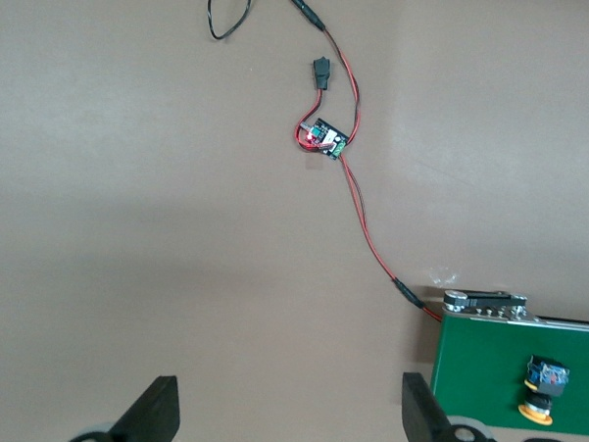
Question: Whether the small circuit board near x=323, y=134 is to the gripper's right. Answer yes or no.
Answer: Yes

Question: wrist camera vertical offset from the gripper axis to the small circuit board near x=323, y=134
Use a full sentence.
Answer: Viewed through the wrist-mounted camera, the small circuit board near x=323, y=134 is displaced vertically from the gripper's boresight by 17.0 centimetres up.

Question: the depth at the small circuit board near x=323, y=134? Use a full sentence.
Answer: The small circuit board near x=323, y=134 appears at a camera distance of 50.0 centimetres.

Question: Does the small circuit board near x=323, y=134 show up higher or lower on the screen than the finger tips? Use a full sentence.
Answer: In the photo, the small circuit board near x=323, y=134 appears higher than the finger tips.

